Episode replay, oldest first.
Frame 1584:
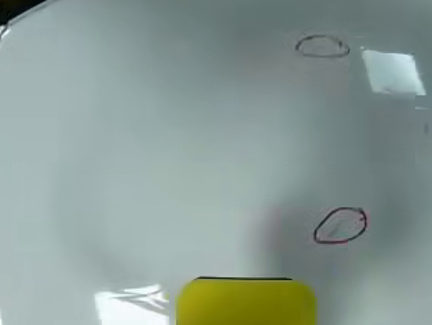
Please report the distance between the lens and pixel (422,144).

Maybe 0.212 m.

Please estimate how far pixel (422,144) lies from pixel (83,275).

They're about 0.307 m apart.

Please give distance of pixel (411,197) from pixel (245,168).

Estimated: 0.139 m.

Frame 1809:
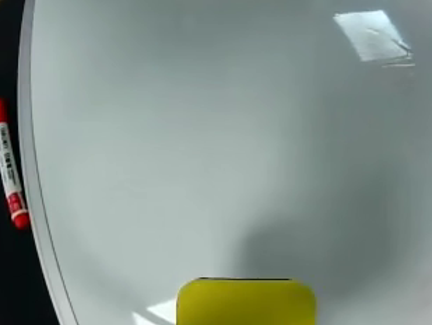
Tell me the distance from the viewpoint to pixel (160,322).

I'd estimate 0.166 m.

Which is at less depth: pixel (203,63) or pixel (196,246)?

Pixel (196,246) is nearer the lens.

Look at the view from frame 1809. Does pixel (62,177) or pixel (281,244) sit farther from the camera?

The more distant is pixel (62,177).

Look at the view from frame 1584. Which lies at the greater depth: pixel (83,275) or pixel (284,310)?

It's pixel (83,275).

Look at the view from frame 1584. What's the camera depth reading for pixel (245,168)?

Somewhere near 0.218 m.

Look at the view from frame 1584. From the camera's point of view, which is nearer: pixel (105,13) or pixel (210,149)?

That would be pixel (210,149).

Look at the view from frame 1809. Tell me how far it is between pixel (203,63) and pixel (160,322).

Somewhere around 0.181 m.

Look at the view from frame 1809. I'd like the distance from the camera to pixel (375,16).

Depth: 0.207 m.

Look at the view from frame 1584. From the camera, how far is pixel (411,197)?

That's 0.202 m.

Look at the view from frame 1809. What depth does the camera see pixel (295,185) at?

It's roughly 0.177 m from the lens.

